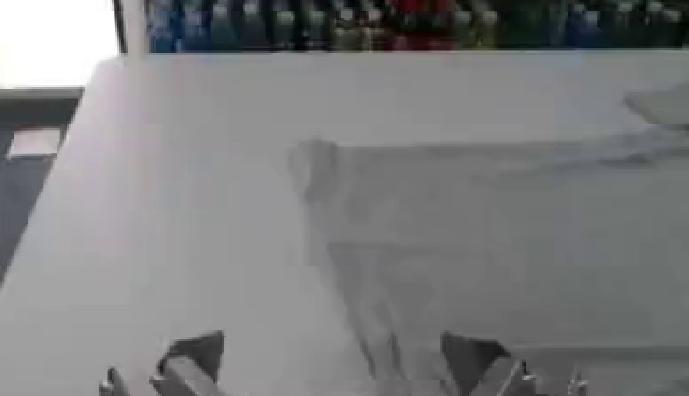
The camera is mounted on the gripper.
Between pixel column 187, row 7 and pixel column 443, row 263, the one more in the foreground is pixel column 443, row 263.
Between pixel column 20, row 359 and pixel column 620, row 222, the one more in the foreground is pixel column 20, row 359.
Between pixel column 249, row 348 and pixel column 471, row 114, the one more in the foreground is pixel column 249, row 348.
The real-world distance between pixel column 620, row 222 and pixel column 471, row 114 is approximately 17.8 cm.
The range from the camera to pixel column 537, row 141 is 53.6 cm.
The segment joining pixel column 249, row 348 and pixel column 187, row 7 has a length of 125.1 cm.
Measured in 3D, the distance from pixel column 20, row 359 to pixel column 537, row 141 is 43.9 cm.
